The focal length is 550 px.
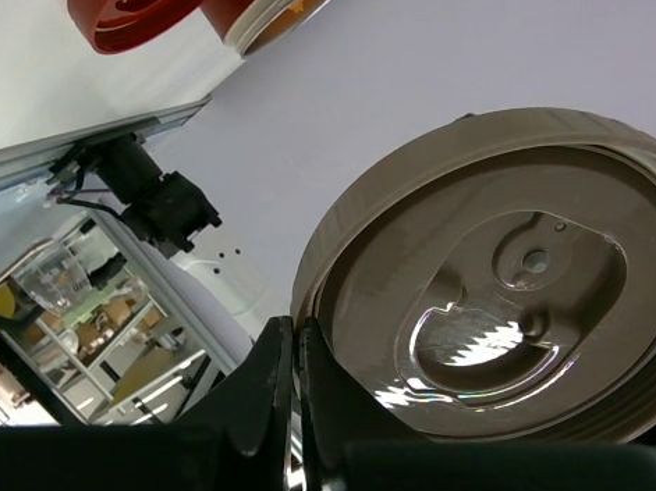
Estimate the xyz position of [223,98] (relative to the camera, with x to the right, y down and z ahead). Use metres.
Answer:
(-0.176, -0.247, 0.904)

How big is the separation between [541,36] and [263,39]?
54.4cm

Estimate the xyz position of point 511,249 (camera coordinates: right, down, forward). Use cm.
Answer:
(4.9, 0.1, 14.8)

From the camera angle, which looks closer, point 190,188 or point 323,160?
point 190,188

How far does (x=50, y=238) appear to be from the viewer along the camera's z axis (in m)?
0.969

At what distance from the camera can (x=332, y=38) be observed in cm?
85.0

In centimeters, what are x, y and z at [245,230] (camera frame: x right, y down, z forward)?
(-14.9, -2.7, 97.5)

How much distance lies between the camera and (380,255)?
14.4cm

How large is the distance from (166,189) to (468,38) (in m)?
0.511

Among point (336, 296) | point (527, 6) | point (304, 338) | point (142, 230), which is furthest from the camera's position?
point (527, 6)

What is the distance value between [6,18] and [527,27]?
0.755 m

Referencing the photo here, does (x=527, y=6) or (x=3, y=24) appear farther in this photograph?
(x=527, y=6)

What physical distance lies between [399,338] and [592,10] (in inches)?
32.02

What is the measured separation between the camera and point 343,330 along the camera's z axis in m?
0.156

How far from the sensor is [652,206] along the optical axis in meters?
0.142

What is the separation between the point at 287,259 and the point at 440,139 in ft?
2.830

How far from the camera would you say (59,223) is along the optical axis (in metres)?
0.901

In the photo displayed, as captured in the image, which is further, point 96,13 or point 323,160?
point 323,160

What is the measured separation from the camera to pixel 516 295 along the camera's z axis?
159 mm

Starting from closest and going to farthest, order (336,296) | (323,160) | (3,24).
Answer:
(336,296) < (3,24) < (323,160)

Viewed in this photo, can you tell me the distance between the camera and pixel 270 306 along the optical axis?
646 mm

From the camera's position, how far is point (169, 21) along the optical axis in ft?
1.111

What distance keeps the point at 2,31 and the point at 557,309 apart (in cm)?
26.1
